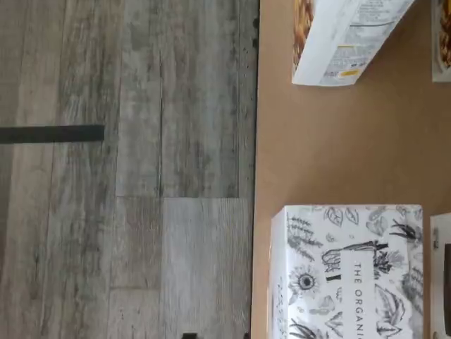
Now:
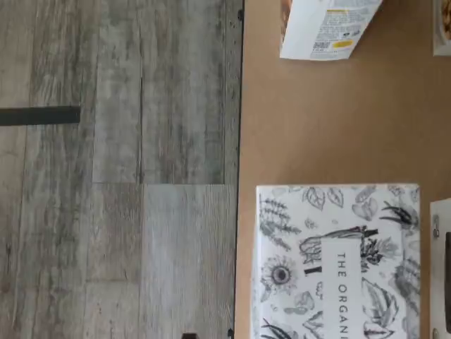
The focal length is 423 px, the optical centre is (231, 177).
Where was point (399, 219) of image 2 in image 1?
[405, 234]
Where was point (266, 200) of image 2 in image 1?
[293, 218]
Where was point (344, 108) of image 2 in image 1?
[351, 129]
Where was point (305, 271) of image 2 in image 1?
[327, 278]
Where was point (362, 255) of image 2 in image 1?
[375, 265]
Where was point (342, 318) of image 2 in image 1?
[358, 318]
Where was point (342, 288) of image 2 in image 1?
[358, 293]
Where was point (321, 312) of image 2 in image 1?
[341, 313]
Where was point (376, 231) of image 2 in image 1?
[387, 244]
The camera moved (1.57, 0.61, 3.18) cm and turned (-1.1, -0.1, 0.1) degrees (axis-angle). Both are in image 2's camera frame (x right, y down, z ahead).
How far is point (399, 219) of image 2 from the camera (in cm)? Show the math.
In image 1: (405, 234)
Lens distortion: small
Without the rotation = (405, 234) rotated by (1.1, 0.1, -0.1) degrees = (406, 225)
Shift in x = 406 - 399 = 7 px, too small to triangulate
Estimated depth ≈ 16.4 cm
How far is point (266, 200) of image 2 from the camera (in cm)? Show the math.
In image 1: (293, 218)
Lens distortion: small
Without the rotation = (293, 218) rotated by (1.1, 0.1, -0.1) degrees = (294, 210)
Shift in x = 294 - 266 = 28 px
Pixels from centre = 294 - 231 = 63 px
Depth = (focal length · move right - pixels from centre · move ahead) / shift = (423 · 1.57 - 63 · 3.18) / 28 = (664.11 - 200.34) / 28 = 463.77 / 28 = 16.6 cm
